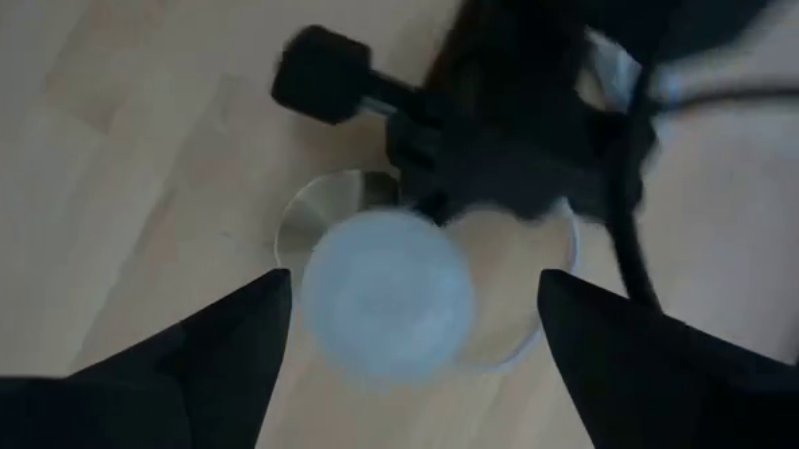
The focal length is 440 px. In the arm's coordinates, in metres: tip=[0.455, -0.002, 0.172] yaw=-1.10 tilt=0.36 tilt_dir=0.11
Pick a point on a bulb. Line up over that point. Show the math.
Bulb: pixel (389, 303)
Where the gripper would land: (352, 231)
Error right in the picture ~ -0.001 m
Error up in the picture ~ -0.013 m
Picture right, in the arm's axes = (cos(yaw), sin(yaw)) = (cos(-1.10), sin(-1.10)) = (0.454, -0.891)
Picture up, in the arm's axes = (-sin(yaw), cos(yaw)) = (0.891, 0.454)
Move = error right * picture right + error up * picture up = -0.001 * (0.454, -0.891) + (-0.013) * (0.891, 0.454) = (-0.012, -0.005) m
Target = tip + move = (0.455, -0.002) + (-0.012, -0.005) = (0.443, -0.007) m
Distance to move = sqrt((-0.012)**2 + (-0.005)**2) = 0.013 m
Already lined up (within 0.02 m)? 0.013 < 0.02, so yes
